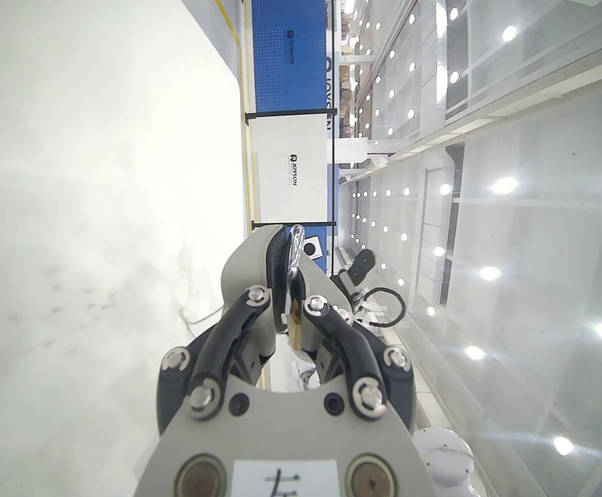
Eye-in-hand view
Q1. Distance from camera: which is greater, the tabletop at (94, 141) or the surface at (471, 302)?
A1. the surface at (471, 302)

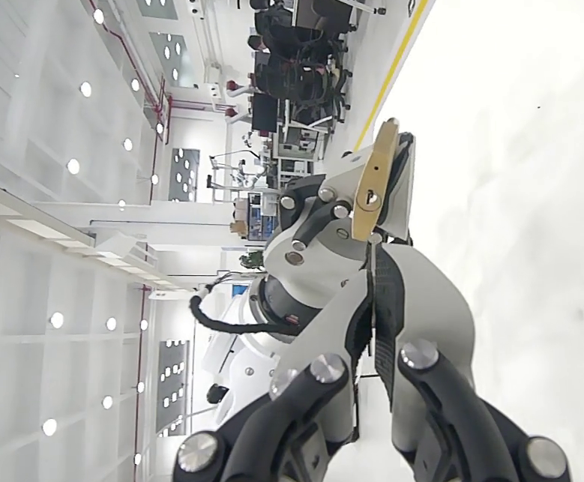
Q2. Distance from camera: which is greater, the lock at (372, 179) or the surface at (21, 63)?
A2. the surface at (21, 63)

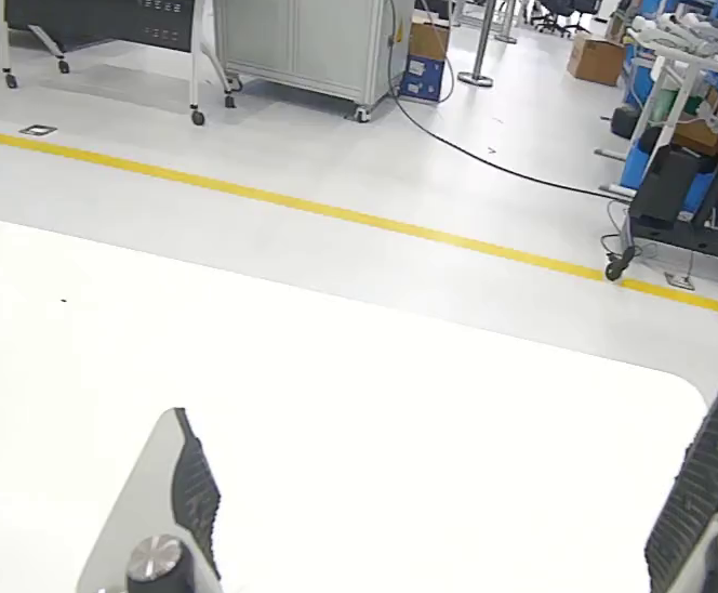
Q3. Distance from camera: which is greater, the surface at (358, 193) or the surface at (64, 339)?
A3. the surface at (358, 193)

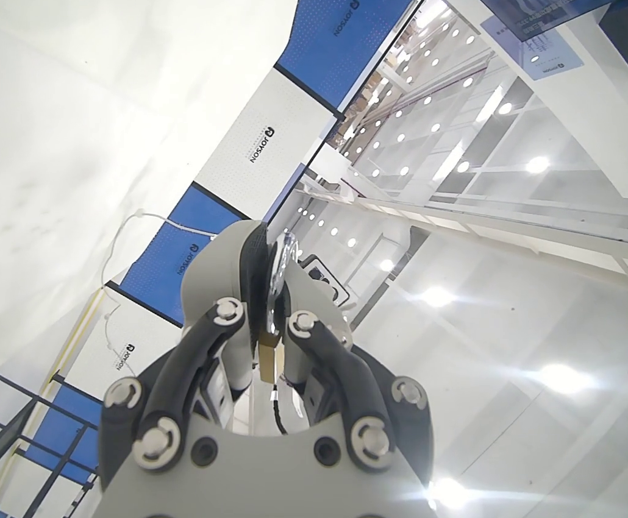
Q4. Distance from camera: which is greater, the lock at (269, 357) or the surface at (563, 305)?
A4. the surface at (563, 305)

